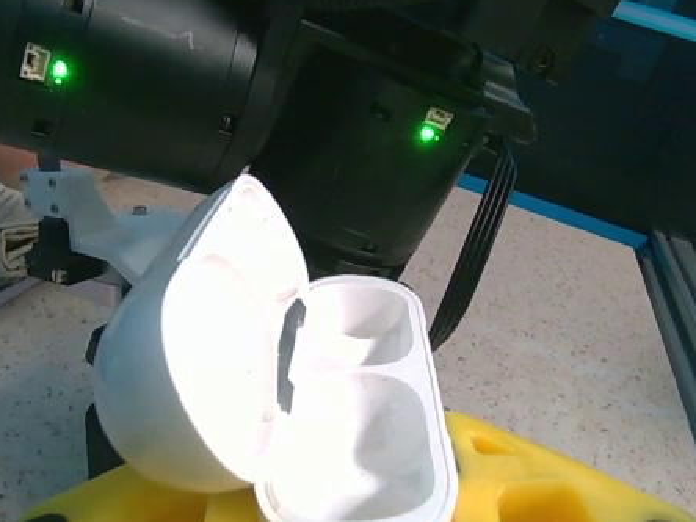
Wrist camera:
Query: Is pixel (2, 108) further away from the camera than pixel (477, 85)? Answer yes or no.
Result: no
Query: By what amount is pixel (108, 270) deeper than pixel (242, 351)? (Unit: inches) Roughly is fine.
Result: 6 inches
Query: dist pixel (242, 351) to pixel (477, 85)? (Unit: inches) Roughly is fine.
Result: 4 inches
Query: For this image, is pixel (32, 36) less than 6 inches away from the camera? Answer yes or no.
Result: yes
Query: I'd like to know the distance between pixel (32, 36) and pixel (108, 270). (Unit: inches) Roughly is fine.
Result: 5 inches
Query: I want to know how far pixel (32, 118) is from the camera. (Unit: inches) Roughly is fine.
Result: 5 inches
